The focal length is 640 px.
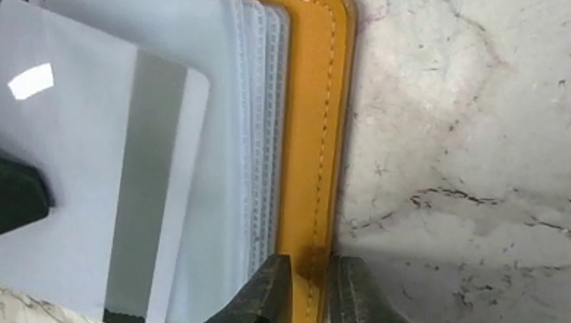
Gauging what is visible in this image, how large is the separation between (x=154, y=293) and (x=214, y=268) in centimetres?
2.5

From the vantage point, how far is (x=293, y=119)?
0.14 meters

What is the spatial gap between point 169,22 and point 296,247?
0.192 ft

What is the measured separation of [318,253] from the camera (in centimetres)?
14.8

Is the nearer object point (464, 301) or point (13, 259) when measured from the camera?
point (464, 301)

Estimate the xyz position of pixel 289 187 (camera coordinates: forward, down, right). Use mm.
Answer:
(145, 6, 1)

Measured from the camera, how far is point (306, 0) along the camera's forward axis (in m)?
0.13

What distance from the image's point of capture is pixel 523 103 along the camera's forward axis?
11.5cm

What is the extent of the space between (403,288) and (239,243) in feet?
0.13

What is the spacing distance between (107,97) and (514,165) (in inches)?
3.86

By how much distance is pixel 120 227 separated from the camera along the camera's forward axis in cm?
17.4

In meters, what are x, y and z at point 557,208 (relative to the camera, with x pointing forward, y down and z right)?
(0.117, 0.009, 0.052)

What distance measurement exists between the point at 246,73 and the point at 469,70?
47 mm

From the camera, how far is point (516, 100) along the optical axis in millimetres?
115

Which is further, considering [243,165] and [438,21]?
[243,165]

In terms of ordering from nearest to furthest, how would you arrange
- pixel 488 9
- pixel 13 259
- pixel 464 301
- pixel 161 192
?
1. pixel 488 9
2. pixel 464 301
3. pixel 161 192
4. pixel 13 259

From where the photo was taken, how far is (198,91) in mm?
146

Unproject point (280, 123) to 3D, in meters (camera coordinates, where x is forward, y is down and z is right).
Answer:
(0.140, -0.008, -0.001)

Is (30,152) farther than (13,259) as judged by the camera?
No

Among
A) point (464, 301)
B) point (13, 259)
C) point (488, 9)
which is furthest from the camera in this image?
point (13, 259)

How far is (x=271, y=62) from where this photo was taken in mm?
134

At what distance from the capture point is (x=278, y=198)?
147 millimetres
